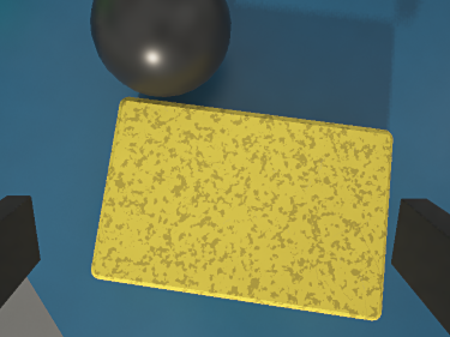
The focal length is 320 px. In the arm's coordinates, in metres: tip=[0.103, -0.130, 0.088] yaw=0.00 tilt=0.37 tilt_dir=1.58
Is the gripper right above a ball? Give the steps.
Ball: at (160, 23)
Going straight down, the gripper lands at: (214, 218)
Gap right in the picture: about -0.017 m
Gap up in the picture: about 0.061 m
Picture right, in the arm's axes = (cos(yaw), sin(yaw)) = (cos(0.00), sin(0.00)) = (1.000, 0.000)
Picture up, in the arm's axes = (-sin(yaw), cos(yaw)) = (0.000, 1.000)
Move = gap right * picture right + gap up * picture up = -0.017 * (1.000, 0.000) + 0.061 * (0.000, 1.000) = (-0.017, 0.061) m
Target = tip + move = (0.103, -0.130) + (-0.017, 0.061) = (0.086, -0.069) m
Distance to move = sqrt((-0.017)^2 + 0.061^2) = 0.063 m
Lined up (within 0.02 m)? 0.063 >= 0.02, so no
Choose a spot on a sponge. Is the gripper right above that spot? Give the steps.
Sponge: at (246, 208)
Going straight down, the gripper lands at: (214, 218)
Gap right in the picture: about 0.011 m
Gap up in the picture: about 0.003 m
Picture right, in the arm's axes = (cos(yaw), sin(yaw)) = (cos(0.00), sin(0.00)) = (1.000, 0.000)
Picture up, in the arm's axes = (-sin(yaw), cos(yaw)) = (0.000, 1.000)
Move = gap right * picture right + gap up * picture up = 0.011 * (1.000, 0.000) + 0.003 * (0.000, 1.000) = (0.011, 0.003) m
Target = tip + move = (0.103, -0.130) + (0.011, 0.003) = (0.114, -0.127) m
Distance to move = sqrt(0.011^2 + 0.003^2) = 0.011 m
Lined up (within 0.02 m)? 0.011 < 0.02, so yes
